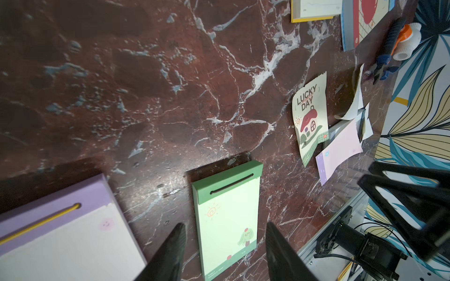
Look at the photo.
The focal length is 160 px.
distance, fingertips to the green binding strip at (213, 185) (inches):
2.9
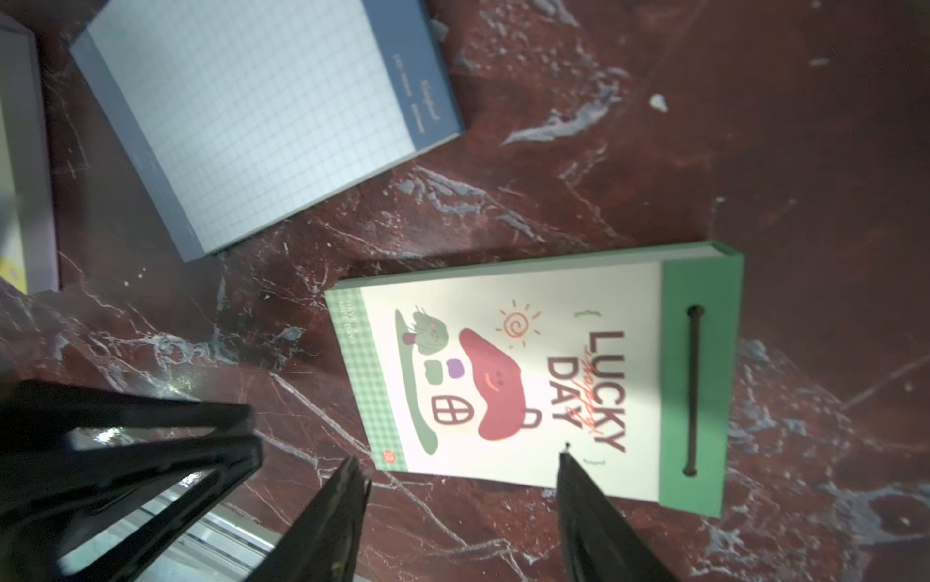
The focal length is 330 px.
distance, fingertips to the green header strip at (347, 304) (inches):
3.0
